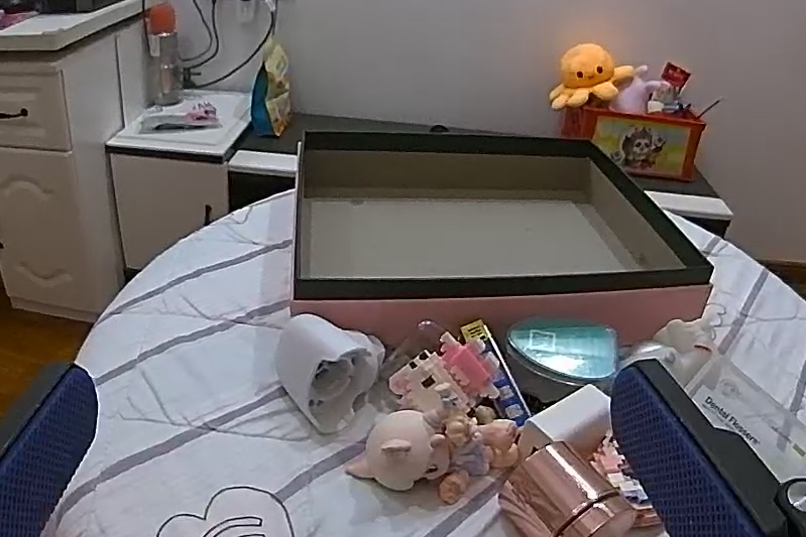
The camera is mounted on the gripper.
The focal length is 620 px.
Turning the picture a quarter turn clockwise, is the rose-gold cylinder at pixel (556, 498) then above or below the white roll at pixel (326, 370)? below
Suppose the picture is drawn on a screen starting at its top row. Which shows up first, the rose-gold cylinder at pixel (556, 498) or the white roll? the white roll
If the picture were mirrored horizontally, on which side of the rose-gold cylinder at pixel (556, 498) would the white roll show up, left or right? right
